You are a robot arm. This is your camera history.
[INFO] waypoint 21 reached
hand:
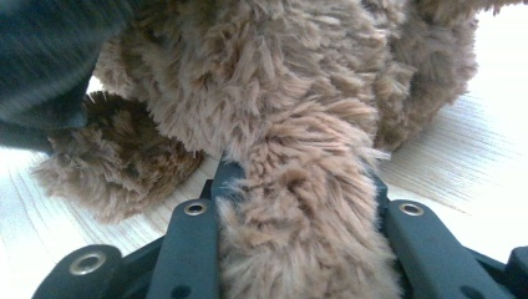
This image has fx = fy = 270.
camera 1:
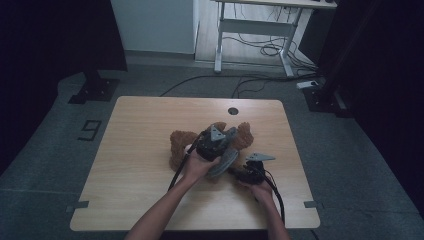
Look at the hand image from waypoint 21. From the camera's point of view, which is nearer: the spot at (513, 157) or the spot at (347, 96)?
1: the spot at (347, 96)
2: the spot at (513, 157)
1
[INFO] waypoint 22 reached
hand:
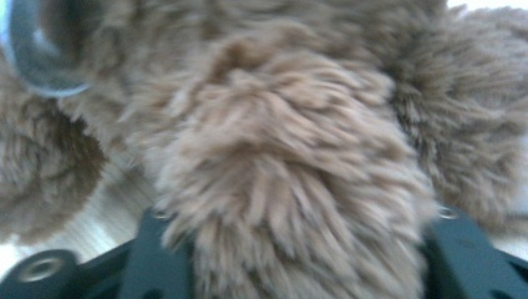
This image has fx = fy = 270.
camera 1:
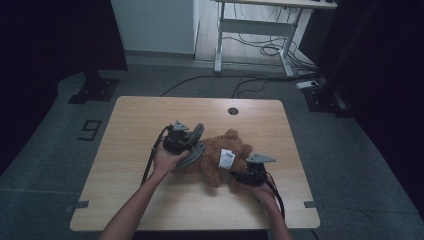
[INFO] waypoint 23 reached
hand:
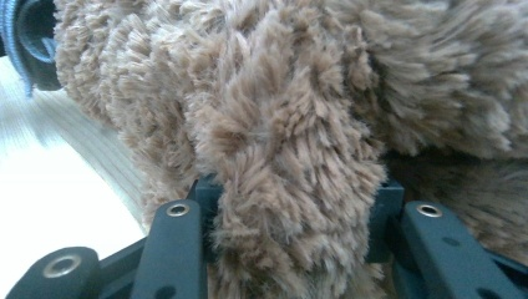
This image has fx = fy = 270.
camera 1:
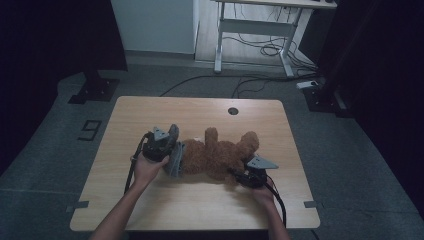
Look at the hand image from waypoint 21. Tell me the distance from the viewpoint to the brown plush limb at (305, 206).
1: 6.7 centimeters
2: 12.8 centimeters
1
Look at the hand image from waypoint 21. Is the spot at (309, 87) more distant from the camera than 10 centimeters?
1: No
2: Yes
1
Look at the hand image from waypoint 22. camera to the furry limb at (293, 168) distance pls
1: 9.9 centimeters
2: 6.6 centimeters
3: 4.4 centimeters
2
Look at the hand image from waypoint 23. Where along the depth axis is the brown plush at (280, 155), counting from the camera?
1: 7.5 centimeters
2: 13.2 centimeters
1
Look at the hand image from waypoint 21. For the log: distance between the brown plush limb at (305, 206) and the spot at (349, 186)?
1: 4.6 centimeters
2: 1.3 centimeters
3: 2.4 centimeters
2
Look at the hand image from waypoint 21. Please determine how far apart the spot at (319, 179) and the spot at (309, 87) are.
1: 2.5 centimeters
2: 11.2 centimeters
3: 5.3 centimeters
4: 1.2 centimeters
1
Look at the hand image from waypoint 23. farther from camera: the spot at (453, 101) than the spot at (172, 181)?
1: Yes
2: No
2
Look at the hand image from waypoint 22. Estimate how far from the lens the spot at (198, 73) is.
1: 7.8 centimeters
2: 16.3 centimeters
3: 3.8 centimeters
1
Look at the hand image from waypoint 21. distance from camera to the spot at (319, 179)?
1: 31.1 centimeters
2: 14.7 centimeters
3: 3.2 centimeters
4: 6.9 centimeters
4
